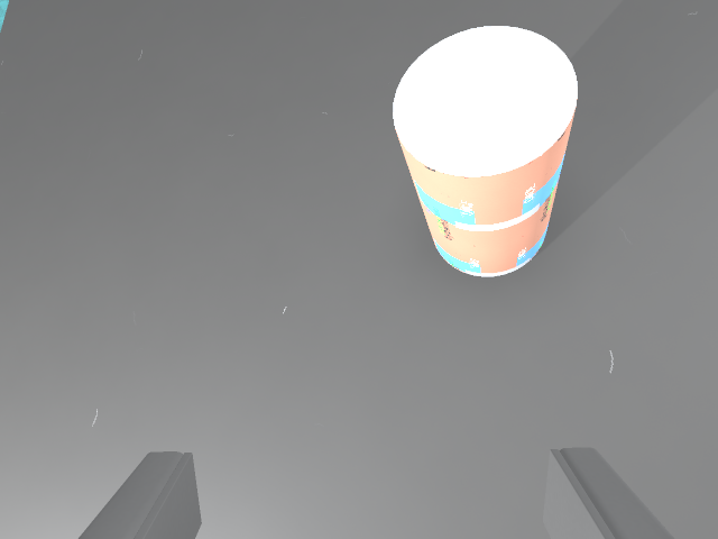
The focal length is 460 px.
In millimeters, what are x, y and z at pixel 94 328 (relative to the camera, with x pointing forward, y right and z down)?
(334, -194, 43)

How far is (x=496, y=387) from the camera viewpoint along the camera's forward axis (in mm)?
245

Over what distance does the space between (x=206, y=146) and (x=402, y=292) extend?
0.203 m

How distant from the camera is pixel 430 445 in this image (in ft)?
0.803

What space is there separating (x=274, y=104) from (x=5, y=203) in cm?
26.6

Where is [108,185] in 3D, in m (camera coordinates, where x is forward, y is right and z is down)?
(0.379, -0.209, -0.070)

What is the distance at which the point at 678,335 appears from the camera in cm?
22.9

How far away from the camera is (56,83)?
44.6 centimetres

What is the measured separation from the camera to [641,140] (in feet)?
0.874

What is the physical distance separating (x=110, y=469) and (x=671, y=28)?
0.451m

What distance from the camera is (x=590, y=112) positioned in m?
0.281

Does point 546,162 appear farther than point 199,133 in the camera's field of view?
No

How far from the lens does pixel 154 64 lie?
41.4 centimetres

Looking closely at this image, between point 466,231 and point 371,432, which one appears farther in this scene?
point 371,432

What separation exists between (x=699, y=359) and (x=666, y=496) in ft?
0.219

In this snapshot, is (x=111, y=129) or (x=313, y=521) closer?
(x=313, y=521)

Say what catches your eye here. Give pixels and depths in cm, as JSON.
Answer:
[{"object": "can", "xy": [487, 143], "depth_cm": 15.7}]

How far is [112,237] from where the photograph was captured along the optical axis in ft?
1.177
